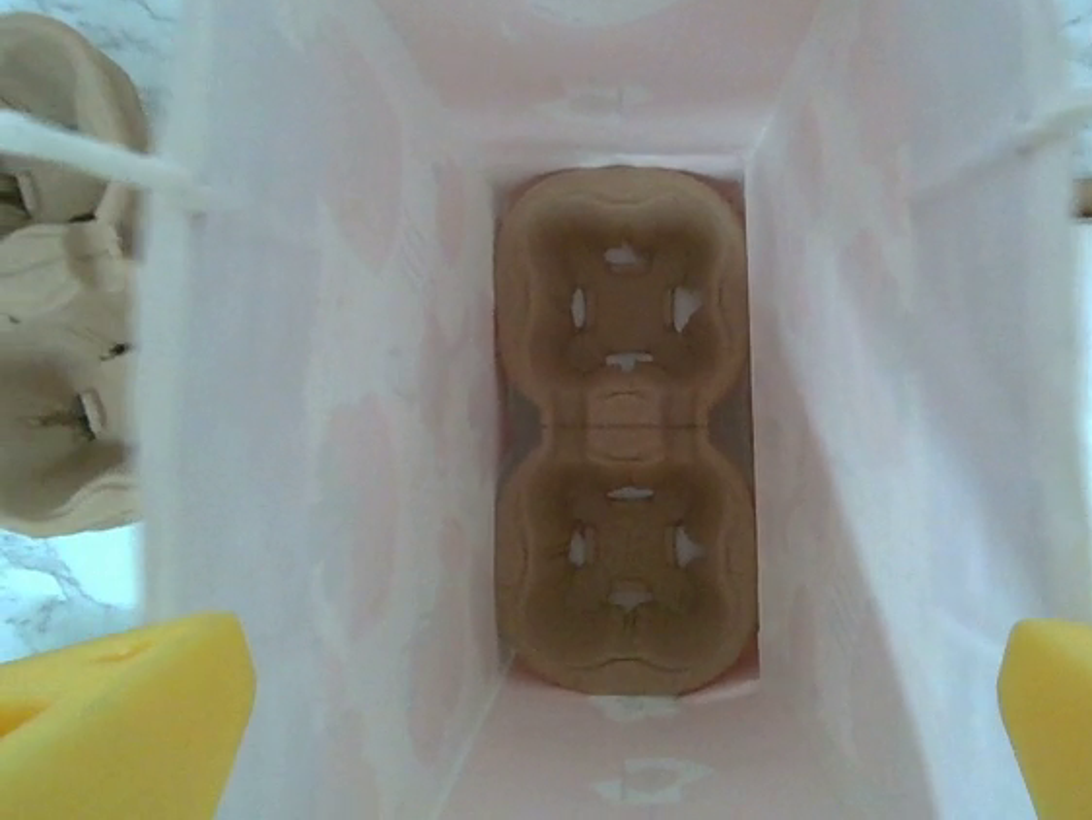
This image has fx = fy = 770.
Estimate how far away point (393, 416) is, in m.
0.195
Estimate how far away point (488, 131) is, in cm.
26.4
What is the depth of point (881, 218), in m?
0.164
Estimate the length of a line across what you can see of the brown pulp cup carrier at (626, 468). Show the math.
Physical size ≈ 21.3 cm
Endpoints: (626, 168), (626, 692)
Size in the image = 692 - 168 = 524 px
